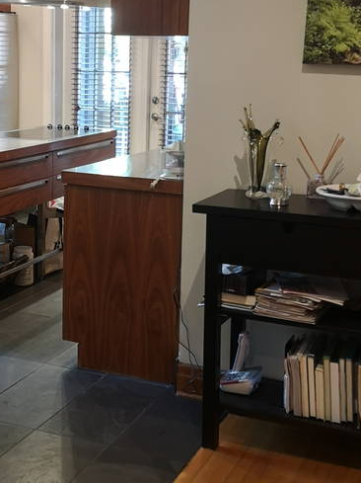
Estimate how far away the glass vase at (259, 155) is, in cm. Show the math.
Endpoints: (274, 121), (256, 192)
True span ≈ 28.3 cm
Span in the image = √((274 - 256)² + (192 - 121)²) = 73 px
Focal length ≈ 810 px
Distance = focal length · true span / span in the image = 810 · 28.3 / 73 = 314.0 cm
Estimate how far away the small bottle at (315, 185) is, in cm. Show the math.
Endpoints: (320, 174), (309, 197)
True span ≈ 9.8 cm
Span in the image = √((320 - 309)² + (197 - 174)²) = 25 px
Distance = focal length · true span / span in the image = 810 · 9.8 / 25 = 317.5 cm
